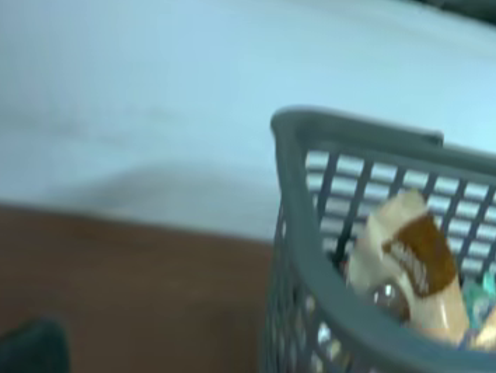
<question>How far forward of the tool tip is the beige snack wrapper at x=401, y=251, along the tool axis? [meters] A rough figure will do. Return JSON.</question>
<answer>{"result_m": 0.28}</answer>
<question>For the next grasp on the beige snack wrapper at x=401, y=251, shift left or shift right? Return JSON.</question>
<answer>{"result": "right"}</answer>
